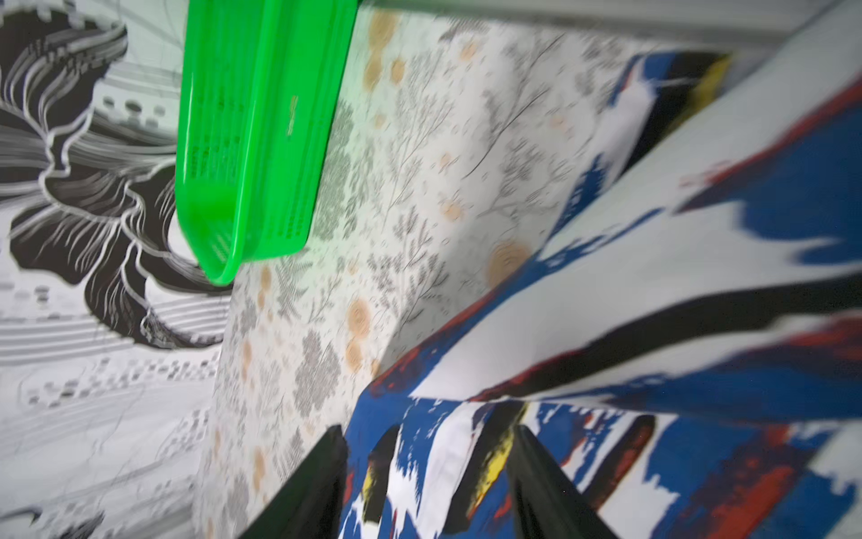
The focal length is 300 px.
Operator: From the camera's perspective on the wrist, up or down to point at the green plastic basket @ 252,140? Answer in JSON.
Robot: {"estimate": "up"}
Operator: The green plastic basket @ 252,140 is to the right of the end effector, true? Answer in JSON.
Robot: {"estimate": false}
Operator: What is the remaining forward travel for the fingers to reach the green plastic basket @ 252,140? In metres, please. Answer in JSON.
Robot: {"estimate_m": 0.229}
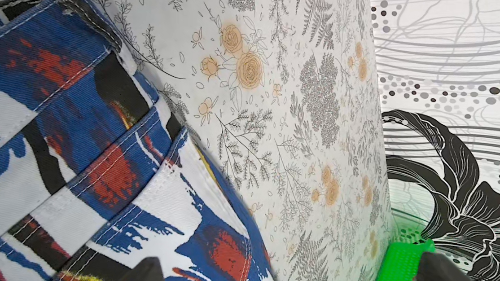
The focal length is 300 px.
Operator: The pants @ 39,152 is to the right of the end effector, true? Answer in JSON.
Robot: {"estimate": false}
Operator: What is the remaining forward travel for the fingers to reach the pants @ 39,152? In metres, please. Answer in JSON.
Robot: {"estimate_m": 0.078}
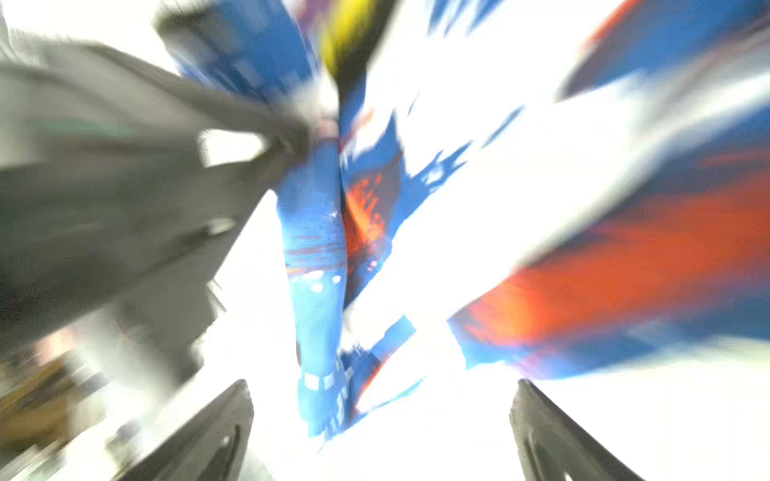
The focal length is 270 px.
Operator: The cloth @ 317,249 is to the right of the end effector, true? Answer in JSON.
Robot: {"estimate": false}
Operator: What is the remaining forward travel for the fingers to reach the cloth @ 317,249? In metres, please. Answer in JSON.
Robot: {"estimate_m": 0.065}
